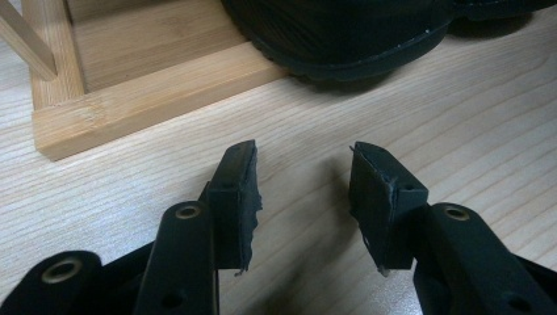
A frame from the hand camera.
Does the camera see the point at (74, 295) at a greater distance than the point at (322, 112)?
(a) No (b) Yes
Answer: (a)
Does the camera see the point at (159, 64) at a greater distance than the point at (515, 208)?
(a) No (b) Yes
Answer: (b)
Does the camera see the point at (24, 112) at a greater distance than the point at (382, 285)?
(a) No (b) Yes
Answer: (b)
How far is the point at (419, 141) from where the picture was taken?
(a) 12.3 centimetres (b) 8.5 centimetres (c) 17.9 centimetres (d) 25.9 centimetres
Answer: (a)
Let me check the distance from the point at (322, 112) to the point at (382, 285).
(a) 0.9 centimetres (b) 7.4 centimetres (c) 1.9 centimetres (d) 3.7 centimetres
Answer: (b)
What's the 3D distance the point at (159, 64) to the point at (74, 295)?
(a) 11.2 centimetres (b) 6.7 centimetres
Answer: (a)
